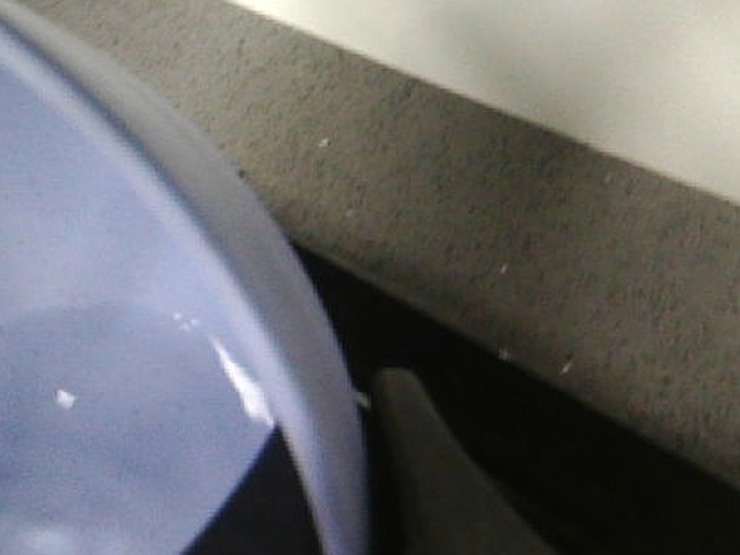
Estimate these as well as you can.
* **foreground pick, the surface at (406, 552) vs the surface at (502, 467):** The surface at (406, 552)
* **farther from camera (the surface at (402, 29) vs the surface at (637, 2)):** The surface at (402, 29)
* **the surface at (409, 205) z-depth:** 39.2 cm
* **viewer distance to the surface at (464, 179):** 39.3 cm
* **the surface at (494, 282) z-depth:** 36.5 cm
